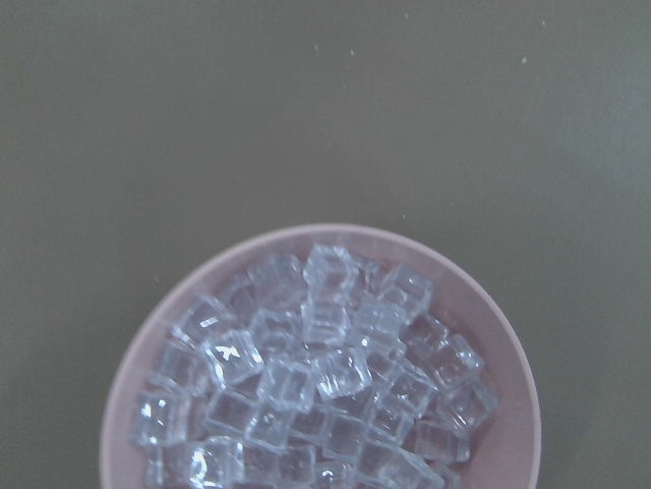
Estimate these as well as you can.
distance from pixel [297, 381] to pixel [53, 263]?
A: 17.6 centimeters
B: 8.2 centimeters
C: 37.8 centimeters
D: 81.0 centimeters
A: 17.6 centimeters
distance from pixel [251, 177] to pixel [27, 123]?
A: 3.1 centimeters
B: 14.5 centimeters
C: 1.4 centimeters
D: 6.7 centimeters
B: 14.5 centimeters
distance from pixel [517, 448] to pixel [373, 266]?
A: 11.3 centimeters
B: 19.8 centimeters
A: 11.3 centimeters
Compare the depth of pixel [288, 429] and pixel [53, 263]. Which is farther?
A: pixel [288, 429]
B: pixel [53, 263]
B: pixel [53, 263]
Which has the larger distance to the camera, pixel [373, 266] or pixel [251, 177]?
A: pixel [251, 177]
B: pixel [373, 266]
A: pixel [251, 177]
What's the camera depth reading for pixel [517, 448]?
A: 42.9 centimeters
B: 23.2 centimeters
B: 23.2 centimeters
